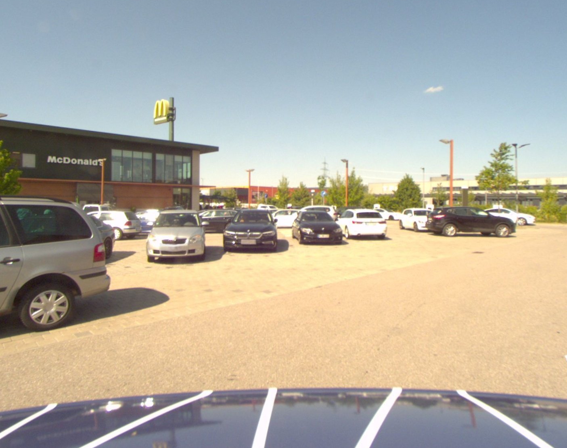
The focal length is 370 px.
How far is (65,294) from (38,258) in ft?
2.08

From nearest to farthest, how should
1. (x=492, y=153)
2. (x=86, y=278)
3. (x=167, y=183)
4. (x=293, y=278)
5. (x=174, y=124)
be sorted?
(x=86, y=278), (x=293, y=278), (x=492, y=153), (x=167, y=183), (x=174, y=124)

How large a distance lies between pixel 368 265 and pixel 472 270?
2.65m

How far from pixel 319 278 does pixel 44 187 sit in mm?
37495

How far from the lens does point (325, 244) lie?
1617cm

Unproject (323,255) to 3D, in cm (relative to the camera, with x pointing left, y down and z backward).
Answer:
(-139, 107, -1293)

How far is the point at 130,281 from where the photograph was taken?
27.8 ft

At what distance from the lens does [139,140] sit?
4095cm

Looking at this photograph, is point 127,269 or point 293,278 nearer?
point 293,278

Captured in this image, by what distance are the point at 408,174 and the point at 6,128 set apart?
1824 inches

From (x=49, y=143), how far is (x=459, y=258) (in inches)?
1546

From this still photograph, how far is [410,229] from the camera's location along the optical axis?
83.3ft

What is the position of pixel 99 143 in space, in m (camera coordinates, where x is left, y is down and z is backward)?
(20.43, -8.98, -39.64)

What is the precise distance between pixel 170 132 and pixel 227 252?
5522 cm

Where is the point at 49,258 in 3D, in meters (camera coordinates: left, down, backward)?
(3.05, 0.45, -4.72)

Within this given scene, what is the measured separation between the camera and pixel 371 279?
8.84 m

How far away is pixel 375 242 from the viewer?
55.6 feet

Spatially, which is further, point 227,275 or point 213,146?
point 213,146

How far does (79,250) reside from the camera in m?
5.15

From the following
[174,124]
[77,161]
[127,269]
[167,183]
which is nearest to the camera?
[127,269]

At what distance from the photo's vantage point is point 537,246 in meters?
15.6

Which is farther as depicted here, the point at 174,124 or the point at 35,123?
the point at 174,124

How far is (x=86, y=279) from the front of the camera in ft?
16.5
